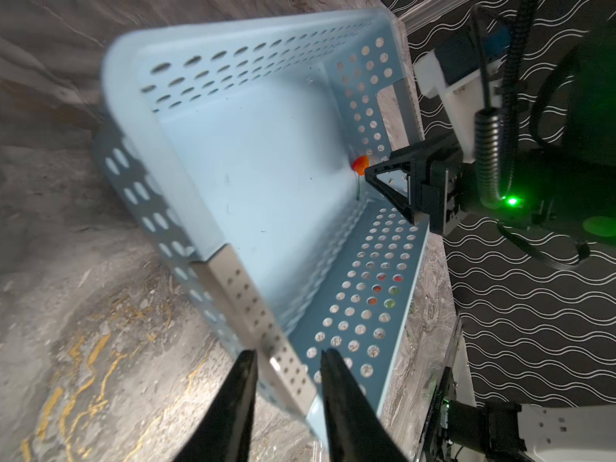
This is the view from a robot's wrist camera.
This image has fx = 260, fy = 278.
point [170, 296] or point [399, 432] farther away:
Point [399, 432].
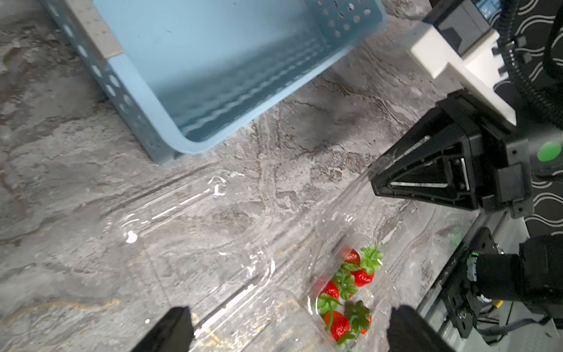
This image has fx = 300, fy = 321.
point [115, 60] or point [40, 61] farther away:
Point [40, 61].
